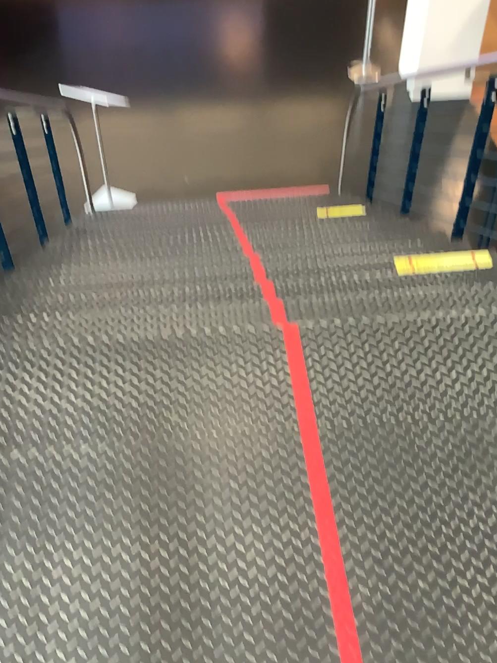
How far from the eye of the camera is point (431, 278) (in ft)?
9.47

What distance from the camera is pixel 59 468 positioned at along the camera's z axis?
79.4 inches

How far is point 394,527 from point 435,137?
3.19m

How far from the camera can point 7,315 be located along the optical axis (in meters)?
2.73

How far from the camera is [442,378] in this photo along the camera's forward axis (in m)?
2.22

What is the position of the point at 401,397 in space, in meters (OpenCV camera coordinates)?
(0.42, 0.18, 2.16)

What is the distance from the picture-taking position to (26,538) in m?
1.88

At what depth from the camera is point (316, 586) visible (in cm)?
179

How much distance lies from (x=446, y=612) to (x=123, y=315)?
1.45 metres

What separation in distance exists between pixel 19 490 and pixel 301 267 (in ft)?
5.46

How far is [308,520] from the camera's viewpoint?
1897 millimetres

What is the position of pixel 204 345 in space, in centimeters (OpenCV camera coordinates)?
(-13, 4, 238)

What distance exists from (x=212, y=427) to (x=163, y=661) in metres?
0.62

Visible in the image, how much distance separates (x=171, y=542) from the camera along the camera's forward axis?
1.87 metres

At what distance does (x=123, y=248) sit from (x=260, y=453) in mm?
2223

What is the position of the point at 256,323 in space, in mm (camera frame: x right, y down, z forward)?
(26, -27, 2499)

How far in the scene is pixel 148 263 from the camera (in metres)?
3.61
